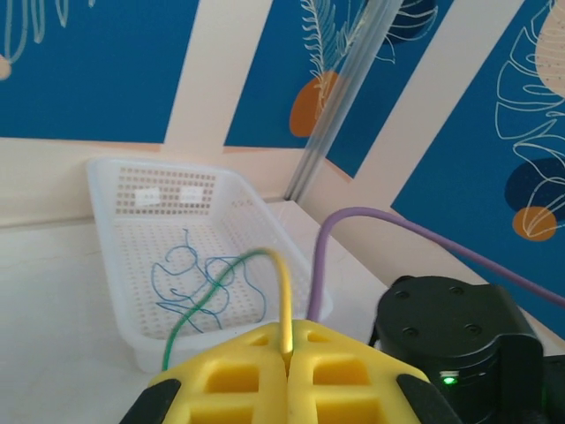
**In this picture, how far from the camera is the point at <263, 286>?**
54.0 centimeters.

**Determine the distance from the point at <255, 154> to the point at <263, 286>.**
32.0 centimeters.

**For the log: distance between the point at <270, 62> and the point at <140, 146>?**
27.3 centimeters.

